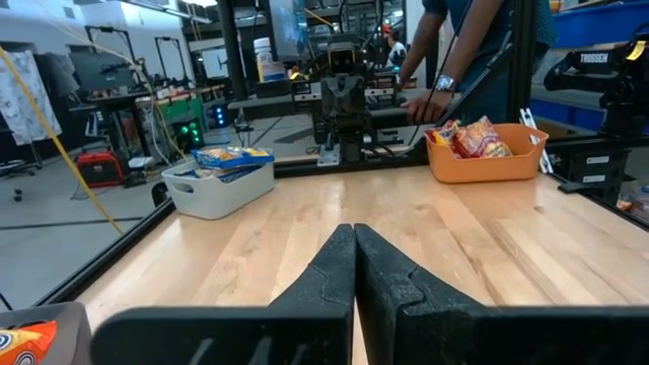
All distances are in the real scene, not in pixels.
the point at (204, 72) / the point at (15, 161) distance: 296.0 centimeters
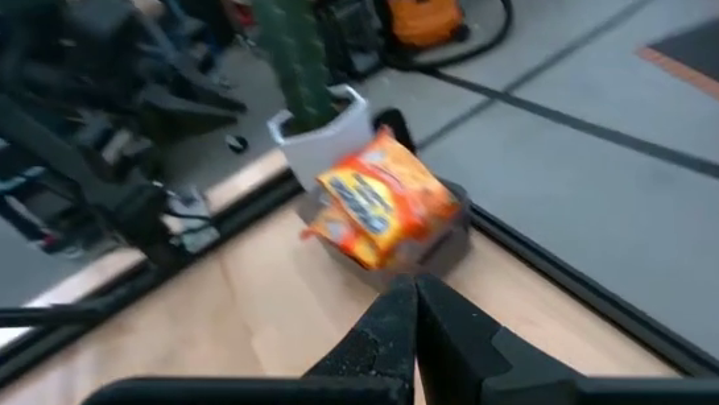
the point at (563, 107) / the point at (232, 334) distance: 198.7 centimeters
